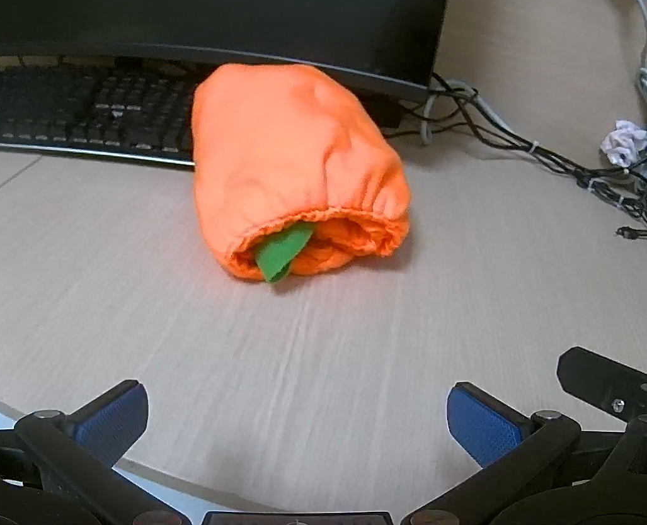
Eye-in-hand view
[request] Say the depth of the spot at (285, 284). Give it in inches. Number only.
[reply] 12.7
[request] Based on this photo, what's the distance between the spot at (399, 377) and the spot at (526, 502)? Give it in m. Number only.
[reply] 0.216
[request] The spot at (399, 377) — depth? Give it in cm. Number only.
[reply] 27.5
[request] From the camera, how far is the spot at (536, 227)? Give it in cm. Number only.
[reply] 46.1
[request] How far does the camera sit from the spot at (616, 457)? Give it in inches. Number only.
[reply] 2.8
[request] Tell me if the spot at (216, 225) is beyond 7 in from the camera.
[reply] yes
